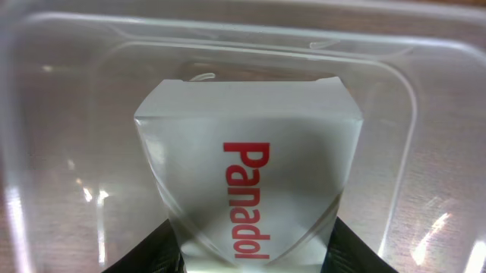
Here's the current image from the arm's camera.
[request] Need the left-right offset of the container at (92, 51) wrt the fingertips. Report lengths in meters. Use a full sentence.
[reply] Centering the tool tip on the container at (92, 51) calls for a sideways translation of 0.102 m to the left.
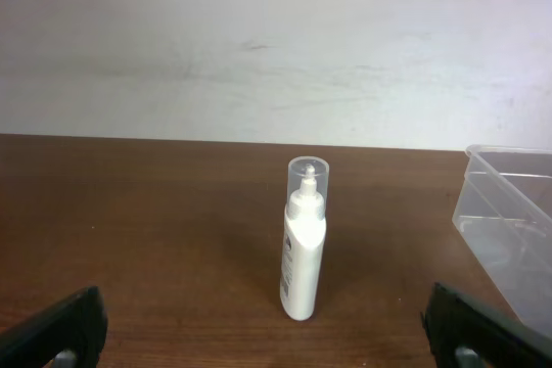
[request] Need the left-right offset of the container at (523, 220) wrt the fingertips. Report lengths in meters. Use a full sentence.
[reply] Centering the tool tip on the container at (523, 220) calls for a sideways translation of 0.225 m to the right.
